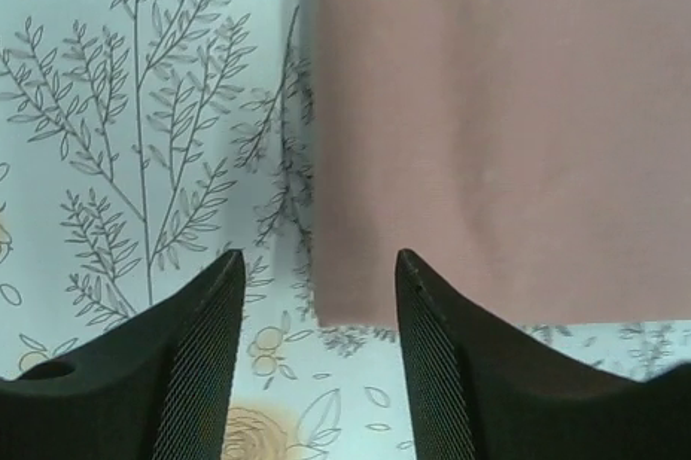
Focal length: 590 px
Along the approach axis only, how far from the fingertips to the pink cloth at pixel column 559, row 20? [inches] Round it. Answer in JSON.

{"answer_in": 3}

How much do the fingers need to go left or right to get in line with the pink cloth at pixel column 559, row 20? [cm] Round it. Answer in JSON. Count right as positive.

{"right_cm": 8}

